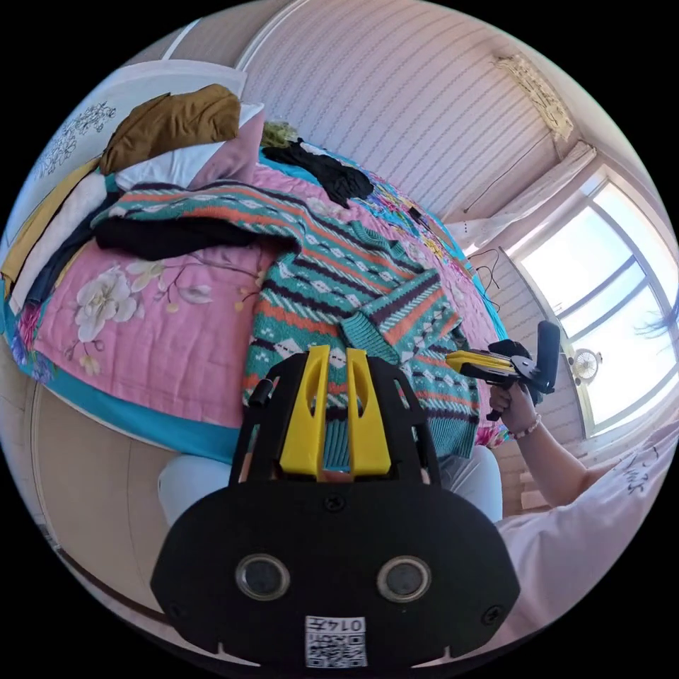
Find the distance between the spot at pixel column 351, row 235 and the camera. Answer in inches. It's roughly 23.5 in from the lens.
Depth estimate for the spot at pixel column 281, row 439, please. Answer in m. Approximately 0.068 m.
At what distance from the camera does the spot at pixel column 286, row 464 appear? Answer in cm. Estimated at 6.1 cm.
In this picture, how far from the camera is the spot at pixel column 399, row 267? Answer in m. It's about 0.672 m away.
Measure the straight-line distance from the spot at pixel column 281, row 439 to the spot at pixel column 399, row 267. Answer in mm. 722 mm
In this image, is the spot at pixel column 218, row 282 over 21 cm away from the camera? Yes
